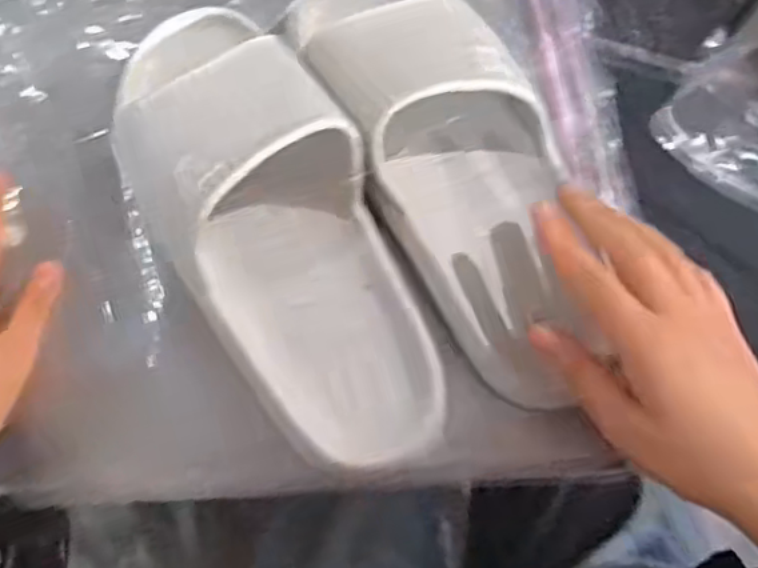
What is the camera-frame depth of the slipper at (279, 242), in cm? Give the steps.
Edges: (147, 34), (431, 452)
Actual size across the view ≈ 25.6 cm
Apparent size = sqrt((431 - 147)^2 + (452 - 34)^2) = 505 px
Focal length ≈ 810 px
Depth = focal length * actual size / apparent size = 810 * 25.6 / 505 = 41.1 cm
